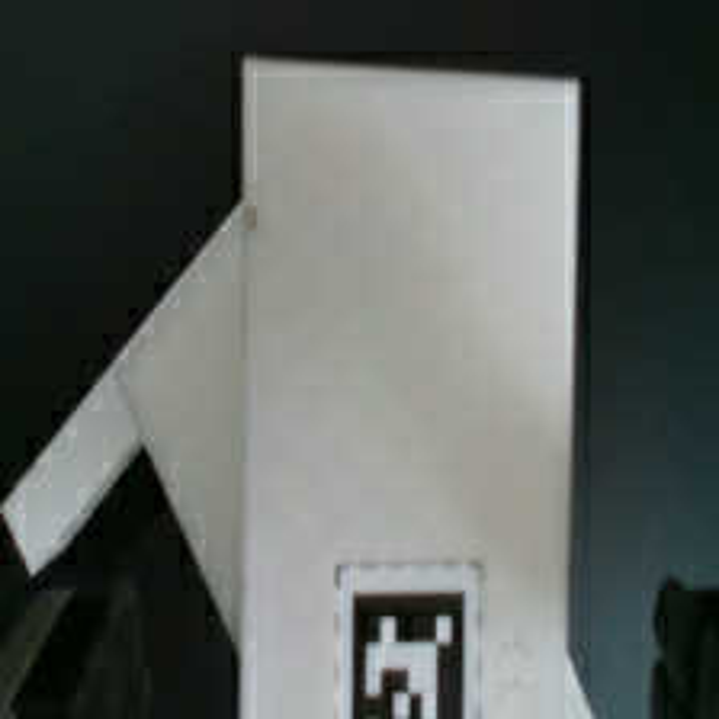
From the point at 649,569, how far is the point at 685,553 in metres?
0.021

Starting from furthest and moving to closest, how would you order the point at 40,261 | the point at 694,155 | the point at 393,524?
the point at 694,155, the point at 40,261, the point at 393,524

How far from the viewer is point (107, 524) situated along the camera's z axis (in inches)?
9.29

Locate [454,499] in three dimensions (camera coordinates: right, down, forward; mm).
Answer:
(14, 13, 82)

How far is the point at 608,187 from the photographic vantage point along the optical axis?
0.861ft

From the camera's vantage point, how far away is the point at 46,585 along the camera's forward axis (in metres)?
0.233

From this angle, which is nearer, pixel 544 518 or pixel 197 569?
pixel 544 518

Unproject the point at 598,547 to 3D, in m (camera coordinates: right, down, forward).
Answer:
(0.121, 0.057, 0.264)

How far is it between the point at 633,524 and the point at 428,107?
23.9cm

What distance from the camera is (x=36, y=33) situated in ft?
0.751

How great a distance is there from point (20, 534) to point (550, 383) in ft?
0.688

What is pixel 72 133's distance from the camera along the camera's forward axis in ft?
0.759

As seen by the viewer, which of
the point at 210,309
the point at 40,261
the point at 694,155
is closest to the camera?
the point at 210,309

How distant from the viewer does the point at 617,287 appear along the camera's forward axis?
0.866ft

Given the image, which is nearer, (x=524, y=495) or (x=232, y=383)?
(x=524, y=495)

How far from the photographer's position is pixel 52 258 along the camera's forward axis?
0.231 m

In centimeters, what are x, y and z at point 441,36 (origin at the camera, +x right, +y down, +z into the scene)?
(3.8, -8.8, 25.0)

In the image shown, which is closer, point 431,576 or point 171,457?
point 431,576

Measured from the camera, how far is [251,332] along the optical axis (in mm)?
79

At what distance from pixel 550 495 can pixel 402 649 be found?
0.028 metres

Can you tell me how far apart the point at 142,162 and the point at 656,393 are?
265 mm

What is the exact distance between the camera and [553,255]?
3.27 inches

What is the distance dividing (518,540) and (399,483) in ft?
0.066
